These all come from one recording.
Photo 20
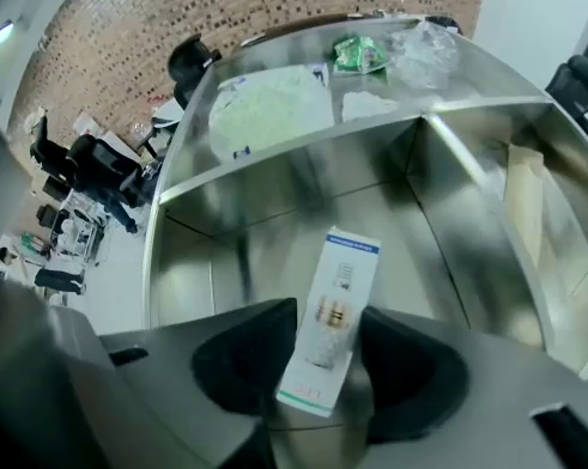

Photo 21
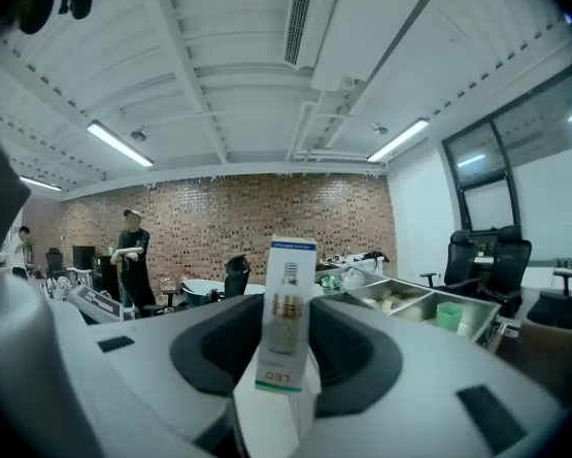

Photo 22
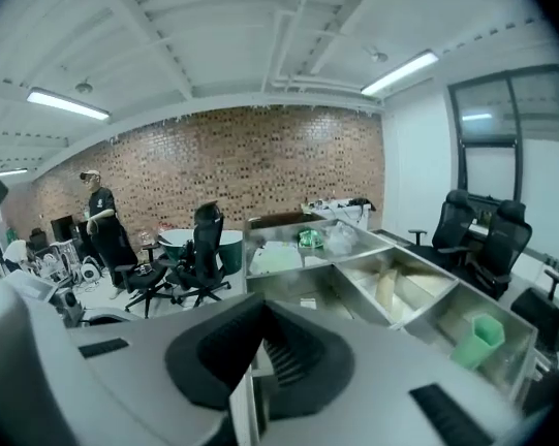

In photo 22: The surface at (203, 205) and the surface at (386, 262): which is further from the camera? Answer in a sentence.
It's the surface at (203, 205).
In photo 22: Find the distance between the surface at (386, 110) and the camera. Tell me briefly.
Close to 216.4 centimeters.
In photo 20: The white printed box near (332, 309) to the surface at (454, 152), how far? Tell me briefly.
roughly 12.0 centimeters
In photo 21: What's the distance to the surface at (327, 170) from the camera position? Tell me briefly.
268.5 centimeters.
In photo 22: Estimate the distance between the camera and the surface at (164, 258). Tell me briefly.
Looks like 191.4 centimeters.
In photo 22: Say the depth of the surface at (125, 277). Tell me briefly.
106.4 centimeters or so.
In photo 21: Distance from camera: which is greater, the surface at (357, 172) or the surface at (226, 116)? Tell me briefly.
Farther: the surface at (357, 172)
